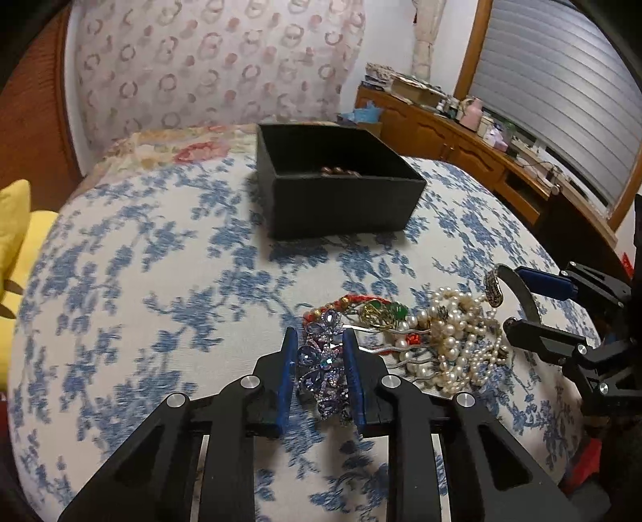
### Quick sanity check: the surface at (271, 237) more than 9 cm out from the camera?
yes

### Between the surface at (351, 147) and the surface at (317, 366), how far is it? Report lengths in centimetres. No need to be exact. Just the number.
25

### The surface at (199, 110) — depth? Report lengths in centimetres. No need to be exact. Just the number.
143

